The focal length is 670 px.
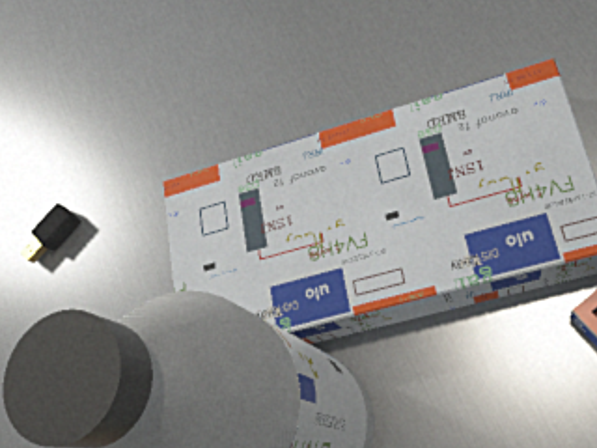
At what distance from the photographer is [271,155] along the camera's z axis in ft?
1.02

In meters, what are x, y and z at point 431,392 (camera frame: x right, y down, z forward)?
(0.057, 0.072, 0.281)

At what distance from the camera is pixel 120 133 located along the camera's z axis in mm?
386

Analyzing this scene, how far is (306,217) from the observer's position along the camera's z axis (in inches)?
11.64

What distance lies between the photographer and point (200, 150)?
14.34 inches

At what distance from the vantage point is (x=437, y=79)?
33.2 cm

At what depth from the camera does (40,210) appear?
1.269 ft

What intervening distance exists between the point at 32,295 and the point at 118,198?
70 millimetres

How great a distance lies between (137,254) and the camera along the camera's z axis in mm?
355

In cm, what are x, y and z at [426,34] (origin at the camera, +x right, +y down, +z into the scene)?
(6.5, -9.6, 34.3)

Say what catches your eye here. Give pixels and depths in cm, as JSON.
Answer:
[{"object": "bottle", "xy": [191, 406], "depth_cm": 16.4}, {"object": "plug", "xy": [51, 232], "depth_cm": 36.4}, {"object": "box", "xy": [400, 211], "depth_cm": 28.2}]

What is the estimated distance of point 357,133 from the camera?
0.30 m

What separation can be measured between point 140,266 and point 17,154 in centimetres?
11.8
